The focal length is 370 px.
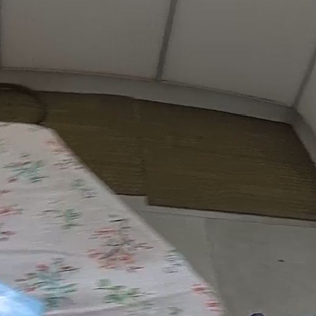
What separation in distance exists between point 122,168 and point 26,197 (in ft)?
1.512

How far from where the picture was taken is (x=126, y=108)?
95.3 centimetres

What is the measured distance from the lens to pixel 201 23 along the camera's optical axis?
33.38 inches

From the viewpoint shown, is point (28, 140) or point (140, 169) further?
point (140, 169)

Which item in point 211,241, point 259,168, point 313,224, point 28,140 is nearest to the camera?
point 28,140

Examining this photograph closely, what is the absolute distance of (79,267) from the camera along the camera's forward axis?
27.7 centimetres

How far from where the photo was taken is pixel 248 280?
0.617 metres

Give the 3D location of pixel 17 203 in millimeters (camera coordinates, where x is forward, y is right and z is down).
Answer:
(308, -123, 38)

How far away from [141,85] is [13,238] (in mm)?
727

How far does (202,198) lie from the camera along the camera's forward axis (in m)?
0.751

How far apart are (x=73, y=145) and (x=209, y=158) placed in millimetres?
309

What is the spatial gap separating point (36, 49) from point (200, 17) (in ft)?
1.297

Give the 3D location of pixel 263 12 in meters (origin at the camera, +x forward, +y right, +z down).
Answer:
(0.836, 0.261, -0.357)

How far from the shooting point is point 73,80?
36.55 inches

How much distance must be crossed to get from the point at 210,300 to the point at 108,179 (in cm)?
48.2

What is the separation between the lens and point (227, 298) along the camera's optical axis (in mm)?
578

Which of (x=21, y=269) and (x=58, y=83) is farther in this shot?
(x=58, y=83)

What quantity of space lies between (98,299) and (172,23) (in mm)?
728

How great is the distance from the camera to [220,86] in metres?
0.966

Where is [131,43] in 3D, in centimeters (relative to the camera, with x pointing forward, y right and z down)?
(86.6, -5.8, -27.6)

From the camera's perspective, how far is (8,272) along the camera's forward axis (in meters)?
0.253

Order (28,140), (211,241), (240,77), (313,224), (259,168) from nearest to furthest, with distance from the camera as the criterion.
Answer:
1. (28,140)
2. (211,241)
3. (313,224)
4. (259,168)
5. (240,77)

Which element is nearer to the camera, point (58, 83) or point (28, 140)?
point (28, 140)
